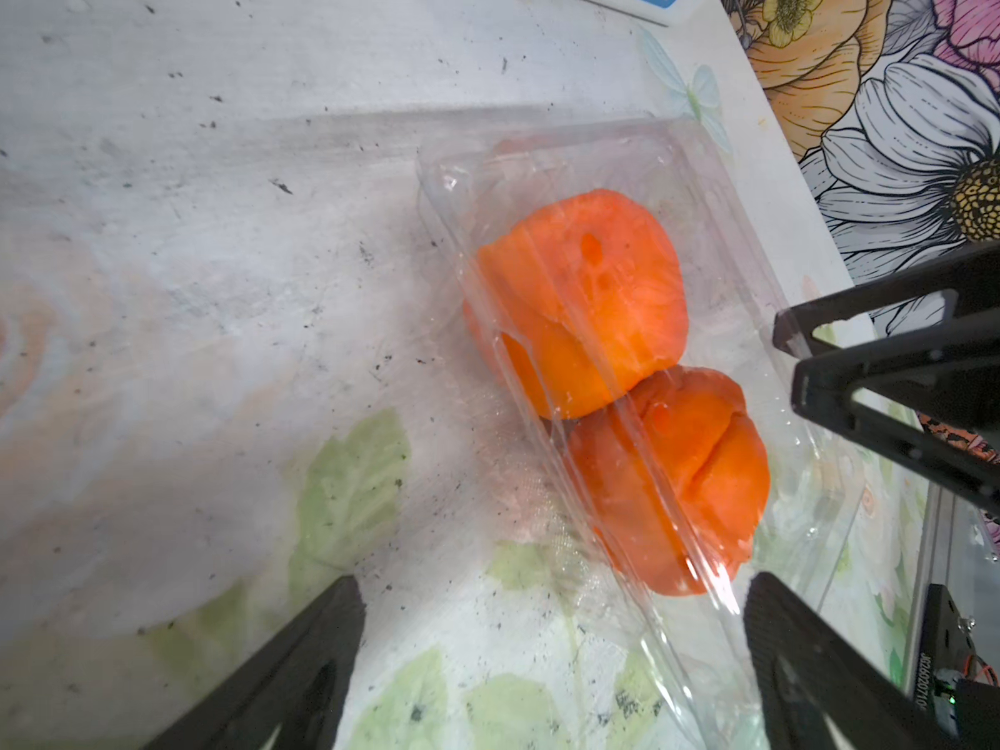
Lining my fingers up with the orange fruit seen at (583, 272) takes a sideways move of 8 millimeters to the right.
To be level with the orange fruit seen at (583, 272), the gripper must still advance 75 millimeters.
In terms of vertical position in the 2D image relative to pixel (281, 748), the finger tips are further up.
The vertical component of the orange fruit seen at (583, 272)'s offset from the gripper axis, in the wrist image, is 50 millimeters up.
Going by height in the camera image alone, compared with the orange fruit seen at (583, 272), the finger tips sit lower.
